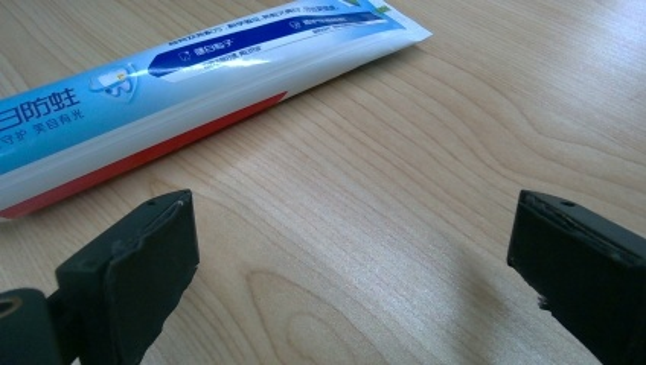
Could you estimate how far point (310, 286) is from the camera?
around 110 mm

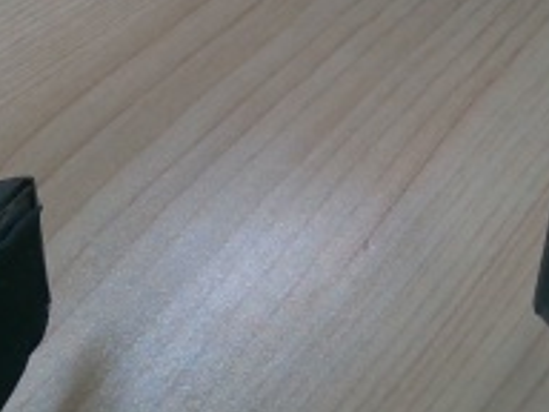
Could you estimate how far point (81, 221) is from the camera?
around 136 mm

